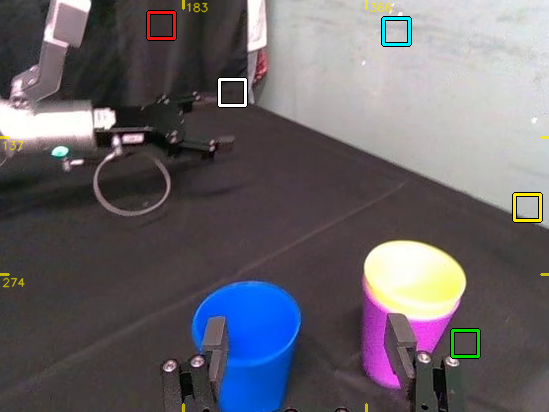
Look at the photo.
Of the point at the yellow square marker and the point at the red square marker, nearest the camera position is the point at the yellow square marker.
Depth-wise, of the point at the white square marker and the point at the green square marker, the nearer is the point at the green square marker.
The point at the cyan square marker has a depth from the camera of eighty-four centimetres.
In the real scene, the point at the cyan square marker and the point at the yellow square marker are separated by forty-six centimetres, point to point.
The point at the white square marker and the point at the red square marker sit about twenty-five centimetres from each other.
